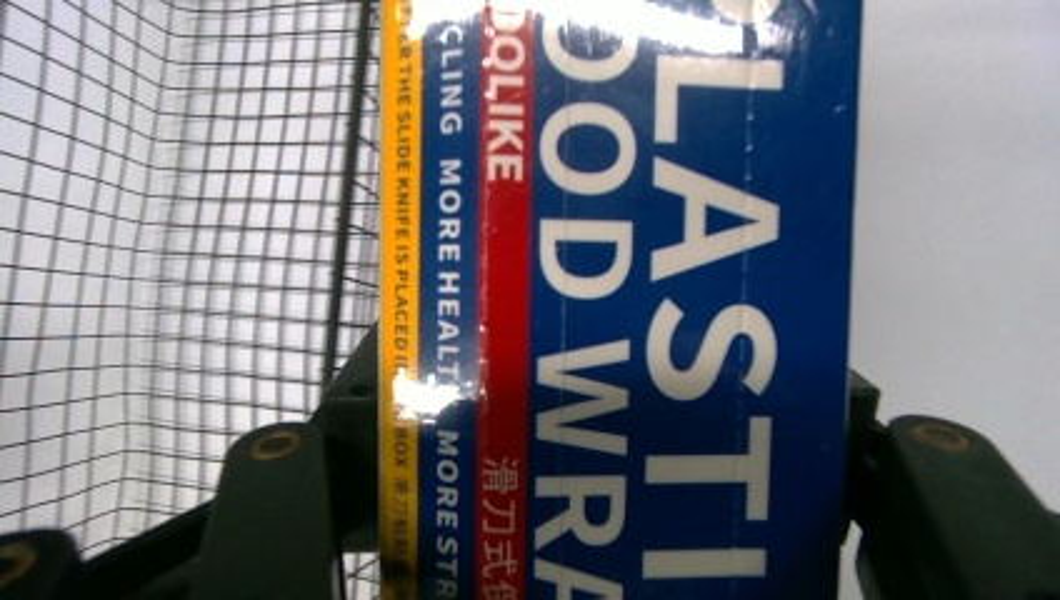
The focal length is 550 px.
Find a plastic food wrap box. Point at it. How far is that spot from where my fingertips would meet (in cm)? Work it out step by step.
Where the fingertips would meet: pixel (572, 331), depth ~ 11.2 cm
Plastic food wrap box: pixel (616, 133), depth ~ 5.3 cm
Ahead = object depth - fingertip depth = 5.3 - 11.2 = -5.9 cm
Right of the fingertips ~ 0.0 cm
Down from the fingertips ~ -2.3 cm
Total distance = sqrt(ahead**2 + right**2 + down**2) = sqrt((-5.9)**2 + 0.0**2 + (-2.3)**2) = 6.3 cm
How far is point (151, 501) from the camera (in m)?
0.246
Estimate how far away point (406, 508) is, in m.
0.056
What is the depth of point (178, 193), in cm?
25.6
